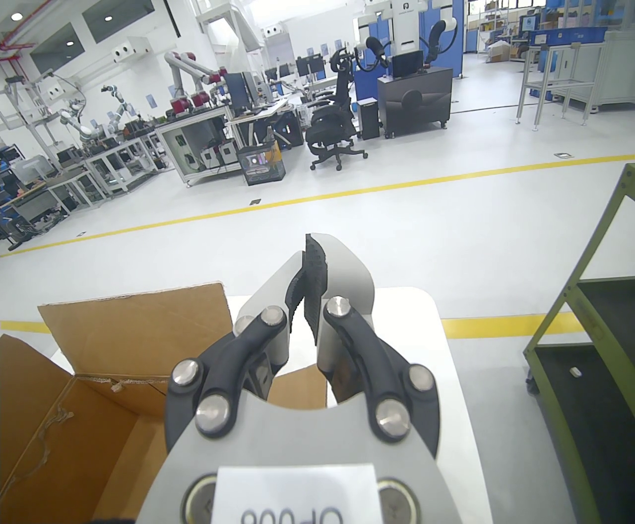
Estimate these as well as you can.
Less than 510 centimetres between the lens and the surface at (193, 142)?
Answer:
yes
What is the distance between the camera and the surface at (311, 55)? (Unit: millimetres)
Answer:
4557 millimetres or so.
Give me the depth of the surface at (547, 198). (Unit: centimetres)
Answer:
About 150.9 centimetres.
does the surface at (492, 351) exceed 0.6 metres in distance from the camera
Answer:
yes
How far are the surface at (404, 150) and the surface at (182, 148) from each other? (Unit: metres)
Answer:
It's about 2.946 metres.
